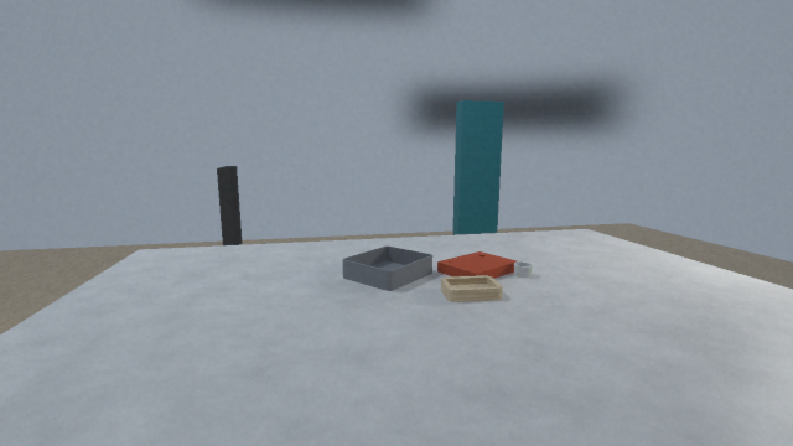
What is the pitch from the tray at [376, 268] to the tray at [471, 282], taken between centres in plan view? 0.16 m
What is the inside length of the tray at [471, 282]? 0.07 m
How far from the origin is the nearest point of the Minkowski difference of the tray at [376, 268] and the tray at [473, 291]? 0.06 m
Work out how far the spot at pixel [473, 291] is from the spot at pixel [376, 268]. 0.16 m
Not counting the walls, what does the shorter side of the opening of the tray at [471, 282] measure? 0.05 m
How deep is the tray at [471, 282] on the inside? 0.01 m
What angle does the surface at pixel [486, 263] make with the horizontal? 1 deg
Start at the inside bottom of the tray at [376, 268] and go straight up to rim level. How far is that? 0.03 m
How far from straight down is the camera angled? 79 deg
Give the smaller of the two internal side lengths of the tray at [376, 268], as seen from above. 0.11 m
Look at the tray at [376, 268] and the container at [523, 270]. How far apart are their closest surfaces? 0.15 m
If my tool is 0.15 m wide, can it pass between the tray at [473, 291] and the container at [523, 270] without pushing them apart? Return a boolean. false
